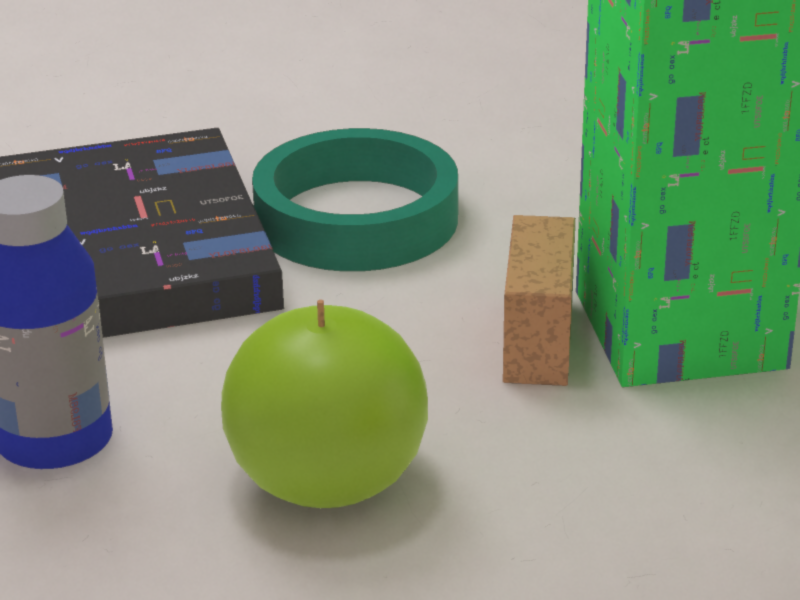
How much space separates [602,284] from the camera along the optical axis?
77.4 centimetres

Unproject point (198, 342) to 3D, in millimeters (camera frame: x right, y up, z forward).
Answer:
(-85, -18, 793)

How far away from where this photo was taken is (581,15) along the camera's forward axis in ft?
3.552

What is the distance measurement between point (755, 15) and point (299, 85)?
37.4cm

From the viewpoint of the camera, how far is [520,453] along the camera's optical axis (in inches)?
28.48

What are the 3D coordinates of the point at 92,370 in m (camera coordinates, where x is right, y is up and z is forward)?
(-0.117, -0.027, 0.709)

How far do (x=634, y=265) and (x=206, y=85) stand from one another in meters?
0.356

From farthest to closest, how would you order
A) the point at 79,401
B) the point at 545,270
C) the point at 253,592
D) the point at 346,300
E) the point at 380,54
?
1. the point at 380,54
2. the point at 346,300
3. the point at 545,270
4. the point at 79,401
5. the point at 253,592

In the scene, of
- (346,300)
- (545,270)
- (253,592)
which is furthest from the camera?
(346,300)

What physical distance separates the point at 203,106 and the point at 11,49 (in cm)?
13.8

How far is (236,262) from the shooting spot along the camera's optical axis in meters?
0.809

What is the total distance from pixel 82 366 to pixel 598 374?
21.1cm

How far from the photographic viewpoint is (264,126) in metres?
0.966

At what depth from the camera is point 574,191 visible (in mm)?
902

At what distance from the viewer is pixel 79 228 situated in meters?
0.836

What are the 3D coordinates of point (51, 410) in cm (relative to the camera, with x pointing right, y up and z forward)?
(-13.1, -4.2, 70.5)

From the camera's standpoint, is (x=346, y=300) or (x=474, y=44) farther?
(x=474, y=44)

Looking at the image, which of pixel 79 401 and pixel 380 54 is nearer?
pixel 79 401

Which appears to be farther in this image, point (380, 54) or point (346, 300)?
point (380, 54)

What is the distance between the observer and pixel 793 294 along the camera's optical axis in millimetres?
750

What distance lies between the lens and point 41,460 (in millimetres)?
717

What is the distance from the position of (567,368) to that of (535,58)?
1.050ft

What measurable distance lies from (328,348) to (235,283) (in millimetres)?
147
